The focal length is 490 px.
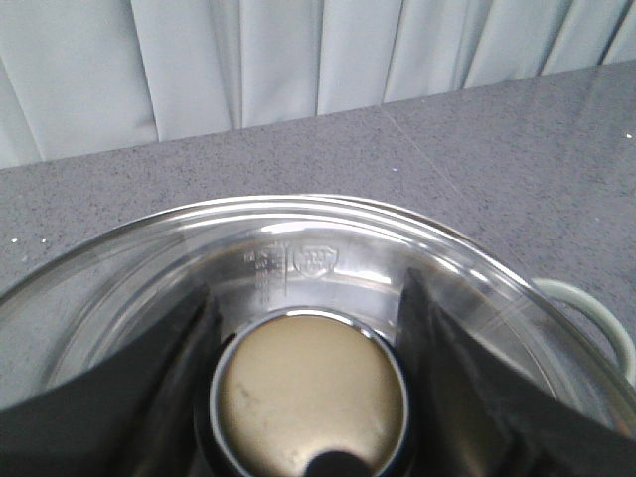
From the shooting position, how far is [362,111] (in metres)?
0.613

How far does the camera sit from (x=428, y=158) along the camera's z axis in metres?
0.550

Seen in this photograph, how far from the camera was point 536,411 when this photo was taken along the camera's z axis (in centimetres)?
7.3

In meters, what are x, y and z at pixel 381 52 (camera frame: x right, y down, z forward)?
(0.073, -0.194, 0.576)

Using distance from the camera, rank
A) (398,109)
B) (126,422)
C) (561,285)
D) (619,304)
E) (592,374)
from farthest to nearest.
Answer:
(398,109) → (619,304) → (561,285) → (592,374) → (126,422)

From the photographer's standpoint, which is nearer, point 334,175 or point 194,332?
point 194,332

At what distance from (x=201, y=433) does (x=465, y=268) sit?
114mm

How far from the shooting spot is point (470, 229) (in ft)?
1.536

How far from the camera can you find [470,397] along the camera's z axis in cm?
8.2

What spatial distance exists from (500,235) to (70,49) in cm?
42.7

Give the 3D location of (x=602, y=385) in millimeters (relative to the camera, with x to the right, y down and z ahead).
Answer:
(90, 53, 155)

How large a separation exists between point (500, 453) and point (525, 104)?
2.154ft

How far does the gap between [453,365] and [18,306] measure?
12.6cm

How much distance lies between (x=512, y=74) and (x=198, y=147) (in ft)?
1.487

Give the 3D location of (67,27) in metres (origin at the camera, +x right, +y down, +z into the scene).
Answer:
(-0.216, -0.162, 0.422)

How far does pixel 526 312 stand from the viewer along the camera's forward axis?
16.8 cm

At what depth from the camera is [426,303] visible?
0.356 feet

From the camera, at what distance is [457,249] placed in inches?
6.93

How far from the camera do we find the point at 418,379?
105mm

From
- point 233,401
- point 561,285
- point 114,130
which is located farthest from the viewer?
point 114,130

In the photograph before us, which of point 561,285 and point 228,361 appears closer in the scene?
point 228,361

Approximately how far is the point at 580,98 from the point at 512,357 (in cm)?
61.9

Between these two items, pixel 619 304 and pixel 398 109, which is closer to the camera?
pixel 619 304
